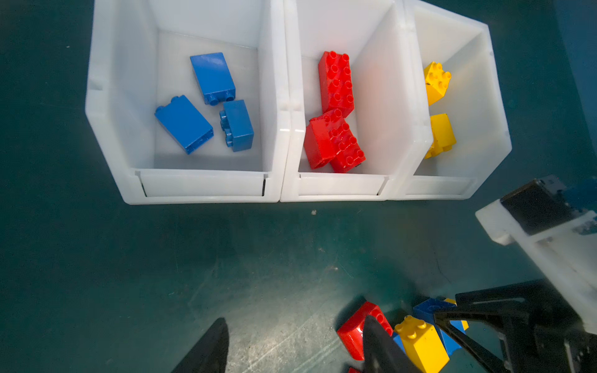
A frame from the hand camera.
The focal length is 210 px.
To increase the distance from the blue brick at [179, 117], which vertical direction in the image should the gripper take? down
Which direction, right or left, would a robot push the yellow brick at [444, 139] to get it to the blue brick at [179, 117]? left
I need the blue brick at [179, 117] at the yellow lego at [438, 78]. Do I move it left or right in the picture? right
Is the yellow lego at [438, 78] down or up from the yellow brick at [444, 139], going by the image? up
